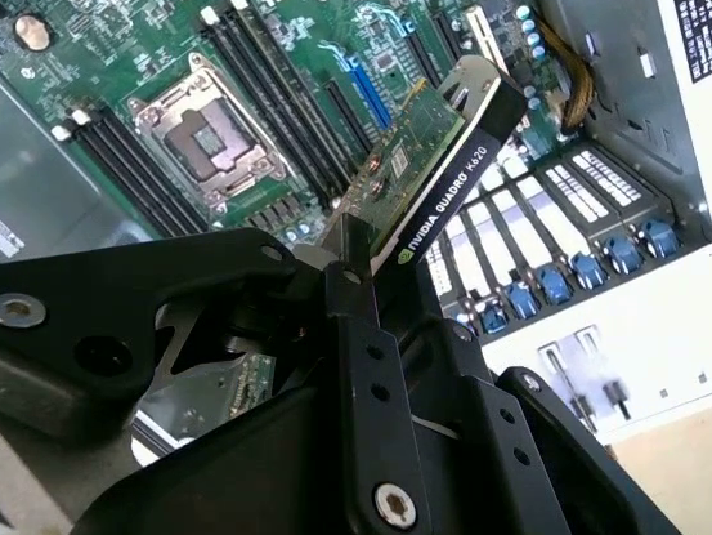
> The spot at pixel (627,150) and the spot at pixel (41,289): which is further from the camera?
the spot at pixel (627,150)
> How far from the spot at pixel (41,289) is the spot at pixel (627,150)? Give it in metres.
0.323 metres
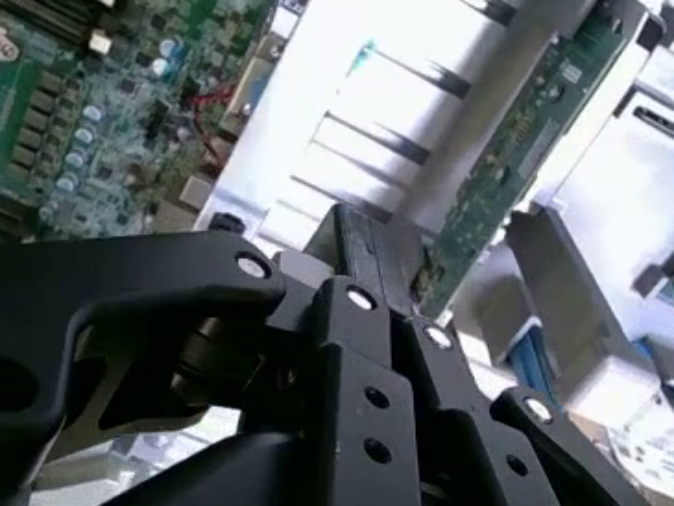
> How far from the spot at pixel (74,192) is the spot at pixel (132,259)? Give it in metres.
0.288 metres
